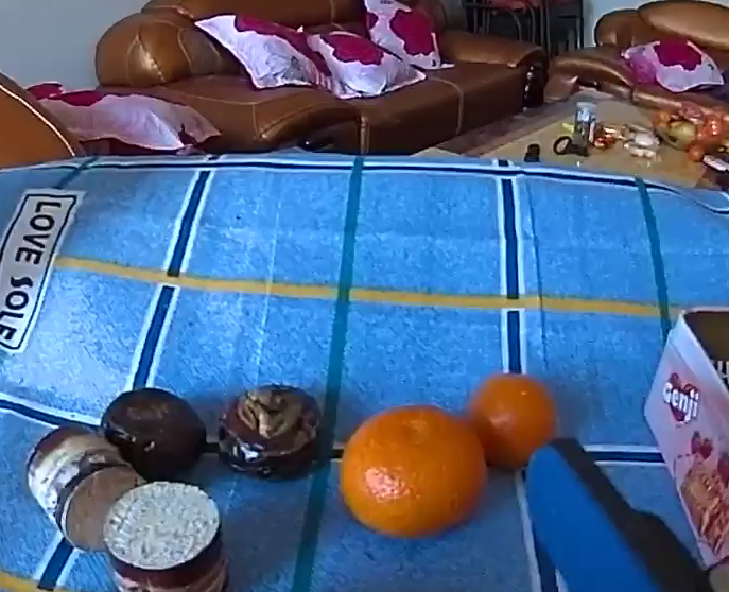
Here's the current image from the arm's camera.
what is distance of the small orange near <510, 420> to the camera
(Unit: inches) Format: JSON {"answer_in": 8.8}
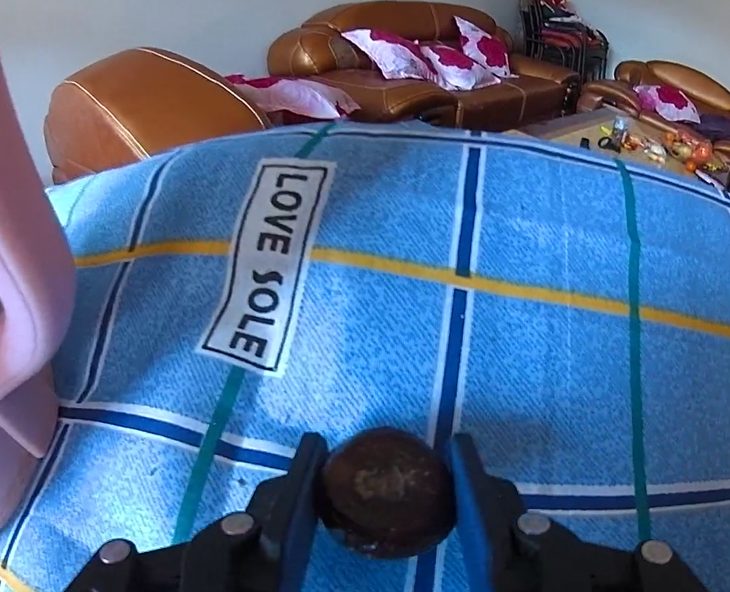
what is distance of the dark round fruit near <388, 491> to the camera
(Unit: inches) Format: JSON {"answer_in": 3.6}
